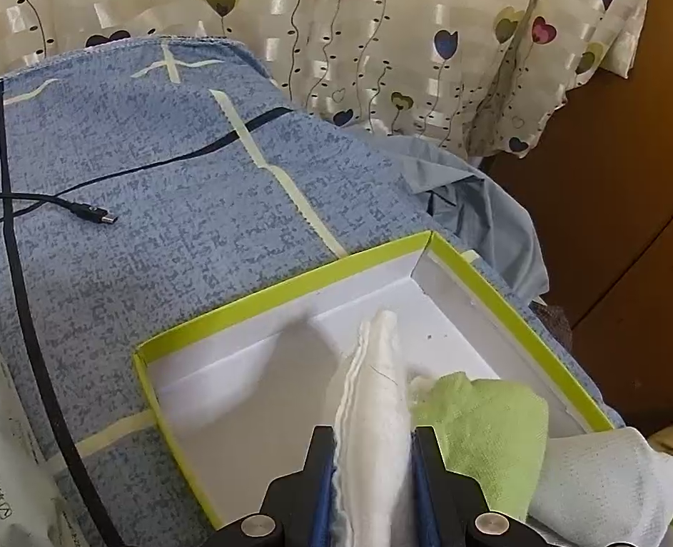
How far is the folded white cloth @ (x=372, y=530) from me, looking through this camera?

8.3 cm

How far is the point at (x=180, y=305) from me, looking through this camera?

19.6 cm

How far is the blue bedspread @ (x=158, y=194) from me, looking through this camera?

24.2 cm

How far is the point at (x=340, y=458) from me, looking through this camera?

10.0 cm

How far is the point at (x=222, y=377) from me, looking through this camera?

17.4 cm

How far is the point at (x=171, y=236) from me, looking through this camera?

22.3 cm

